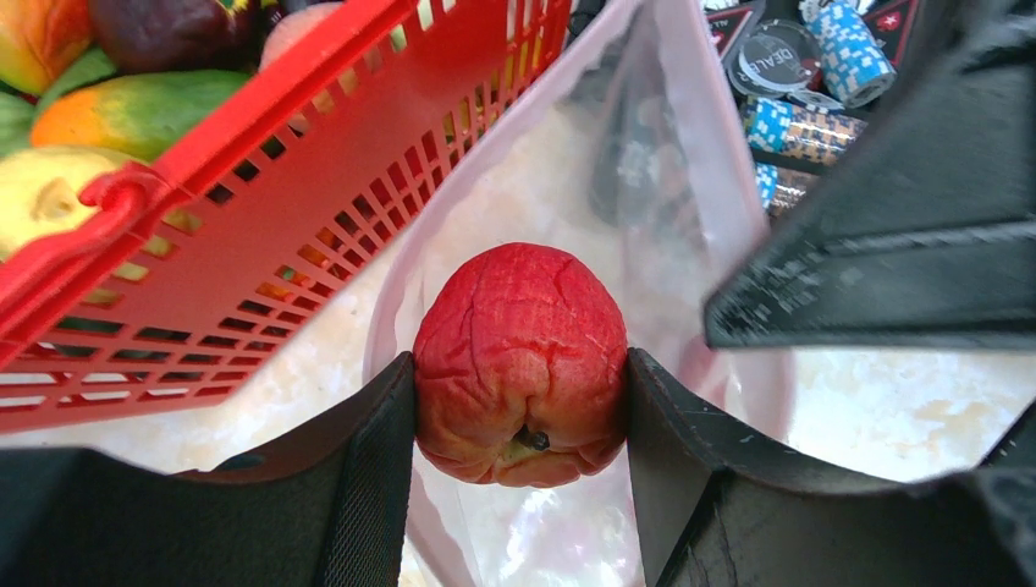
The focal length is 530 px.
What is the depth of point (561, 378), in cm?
12.1
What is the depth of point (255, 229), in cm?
26.9
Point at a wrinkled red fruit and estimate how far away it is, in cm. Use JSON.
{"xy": [519, 345], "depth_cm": 12.1}
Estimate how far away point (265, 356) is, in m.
0.391
